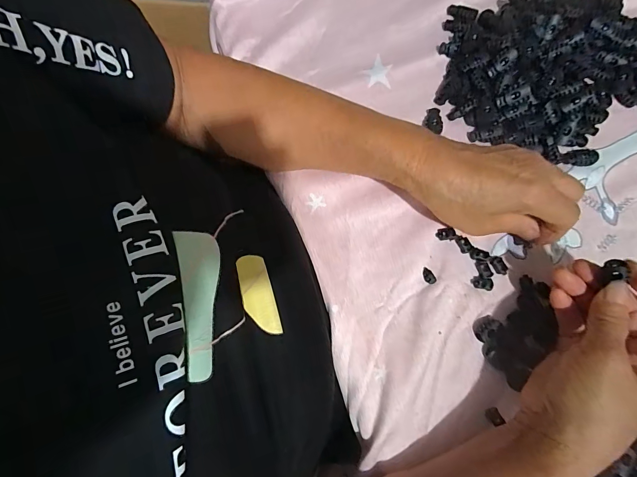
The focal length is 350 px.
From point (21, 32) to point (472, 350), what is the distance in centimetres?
36.0

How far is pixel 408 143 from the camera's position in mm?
268

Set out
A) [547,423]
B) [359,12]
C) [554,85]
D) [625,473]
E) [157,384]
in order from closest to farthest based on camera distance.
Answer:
[157,384] < [547,423] < [625,473] < [554,85] < [359,12]

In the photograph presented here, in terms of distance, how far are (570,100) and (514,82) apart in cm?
5.5

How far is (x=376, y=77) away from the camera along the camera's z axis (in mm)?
352

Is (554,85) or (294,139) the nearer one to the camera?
(294,139)

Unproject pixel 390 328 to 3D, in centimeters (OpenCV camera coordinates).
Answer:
(6.1, 7.7, 30.0)

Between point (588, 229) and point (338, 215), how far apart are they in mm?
228

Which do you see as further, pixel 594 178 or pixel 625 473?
pixel 594 178

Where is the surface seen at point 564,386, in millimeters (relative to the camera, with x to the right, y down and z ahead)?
(158, 95, 226)

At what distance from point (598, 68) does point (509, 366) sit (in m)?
0.30

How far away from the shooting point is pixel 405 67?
1.171 feet

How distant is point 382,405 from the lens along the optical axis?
28.4 centimetres

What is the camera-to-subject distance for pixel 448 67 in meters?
0.36

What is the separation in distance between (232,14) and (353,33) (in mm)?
128

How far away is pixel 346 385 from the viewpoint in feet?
0.95

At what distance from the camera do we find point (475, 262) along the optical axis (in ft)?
1.03

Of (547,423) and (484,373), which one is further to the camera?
(484,373)

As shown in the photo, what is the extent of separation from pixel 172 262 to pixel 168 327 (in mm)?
32

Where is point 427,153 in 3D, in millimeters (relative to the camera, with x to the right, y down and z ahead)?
(82, -64, 265)

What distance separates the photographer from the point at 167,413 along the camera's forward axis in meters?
0.15

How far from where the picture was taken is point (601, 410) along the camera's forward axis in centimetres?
21.1

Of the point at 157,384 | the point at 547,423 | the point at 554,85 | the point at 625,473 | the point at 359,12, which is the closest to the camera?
the point at 157,384
